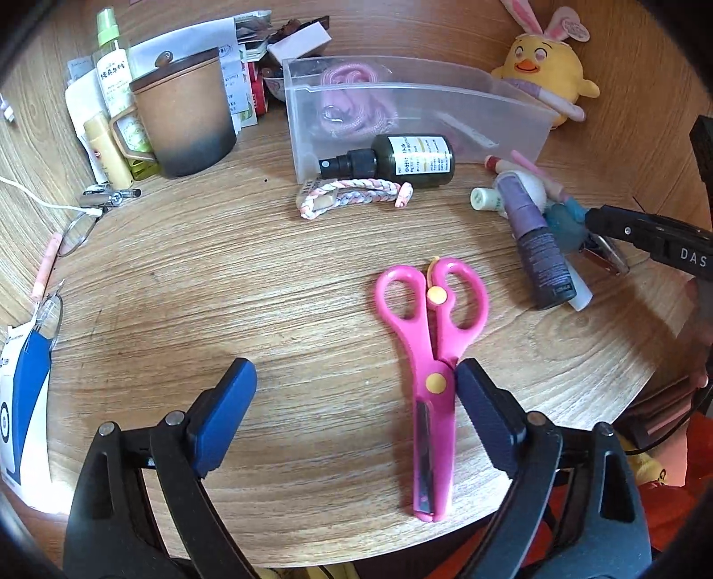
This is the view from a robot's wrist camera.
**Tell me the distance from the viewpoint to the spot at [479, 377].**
Roughly 3.6 in.

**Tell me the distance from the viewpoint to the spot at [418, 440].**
Roughly 3.9 in.

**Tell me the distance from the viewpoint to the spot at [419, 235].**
Roughly 6.6 in.

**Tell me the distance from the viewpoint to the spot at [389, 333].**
Roughly 5.1 in.

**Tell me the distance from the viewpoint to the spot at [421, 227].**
Roughly 6.8 in.

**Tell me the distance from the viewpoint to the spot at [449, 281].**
Roughly 5.8 in.

